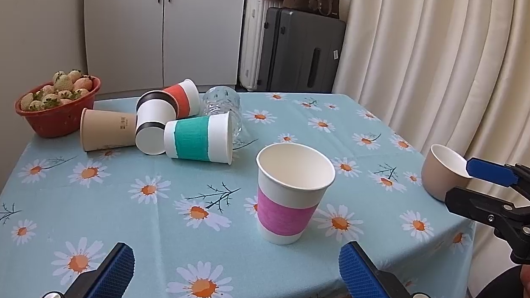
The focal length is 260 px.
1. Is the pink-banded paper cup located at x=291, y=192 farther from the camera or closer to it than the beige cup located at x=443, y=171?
closer
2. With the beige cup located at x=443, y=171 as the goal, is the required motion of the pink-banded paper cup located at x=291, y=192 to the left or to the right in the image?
right
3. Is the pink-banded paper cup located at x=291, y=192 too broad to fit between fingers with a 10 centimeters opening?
No
